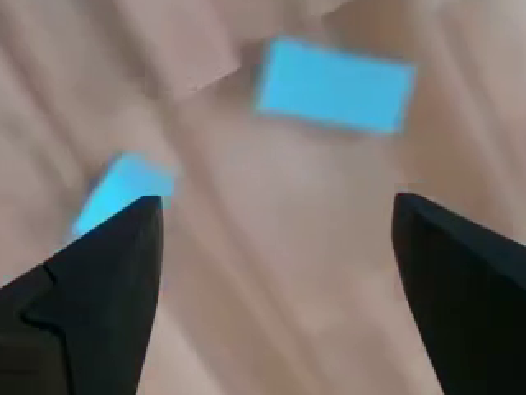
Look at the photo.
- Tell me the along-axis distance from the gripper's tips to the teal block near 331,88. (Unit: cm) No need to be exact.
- Roughly 12 cm.
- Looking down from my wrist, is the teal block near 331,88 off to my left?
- No
